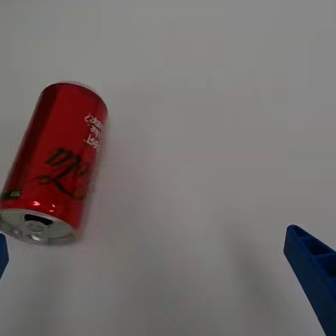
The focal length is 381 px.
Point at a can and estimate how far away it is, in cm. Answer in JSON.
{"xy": [51, 165], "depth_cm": 23.0}
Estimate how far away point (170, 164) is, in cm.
28.4
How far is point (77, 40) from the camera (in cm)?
37.5
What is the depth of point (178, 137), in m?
0.298
